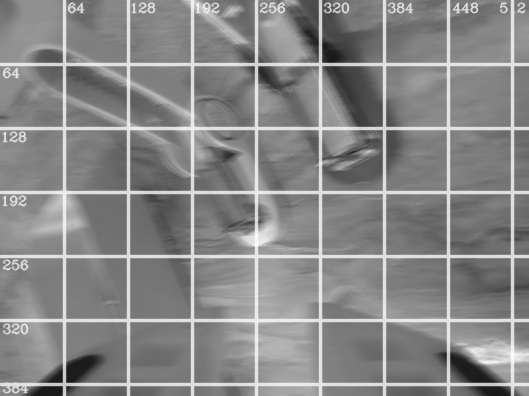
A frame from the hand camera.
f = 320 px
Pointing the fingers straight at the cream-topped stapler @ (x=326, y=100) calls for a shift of 0.02 meters to the right and 0.06 meters up.
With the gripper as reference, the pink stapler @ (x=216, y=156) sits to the left.
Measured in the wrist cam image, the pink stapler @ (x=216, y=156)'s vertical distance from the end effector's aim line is 0.03 meters up.
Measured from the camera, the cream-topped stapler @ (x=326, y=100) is 0.10 meters away.
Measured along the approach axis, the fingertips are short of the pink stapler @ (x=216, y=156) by 0.06 meters.
